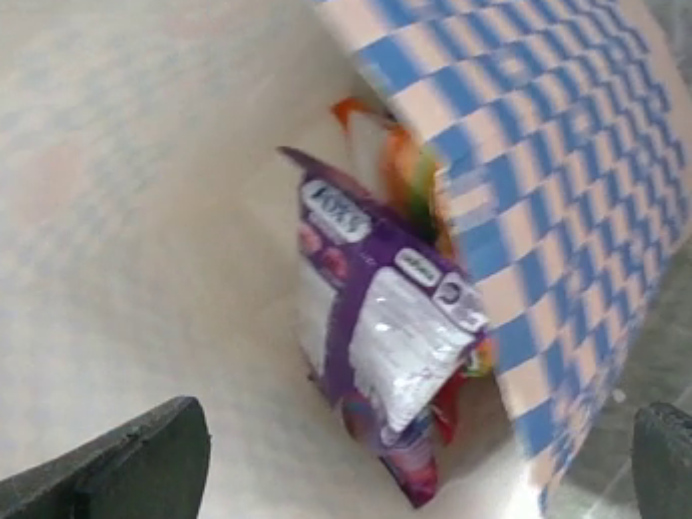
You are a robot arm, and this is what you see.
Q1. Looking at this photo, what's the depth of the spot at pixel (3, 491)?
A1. 101 mm

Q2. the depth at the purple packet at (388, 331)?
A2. 365 mm

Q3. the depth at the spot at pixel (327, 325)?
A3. 399 mm

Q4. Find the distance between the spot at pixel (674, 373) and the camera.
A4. 385 mm

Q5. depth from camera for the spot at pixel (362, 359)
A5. 383 mm

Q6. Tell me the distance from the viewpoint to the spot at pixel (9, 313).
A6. 390 mm

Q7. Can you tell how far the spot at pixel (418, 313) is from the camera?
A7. 349 mm

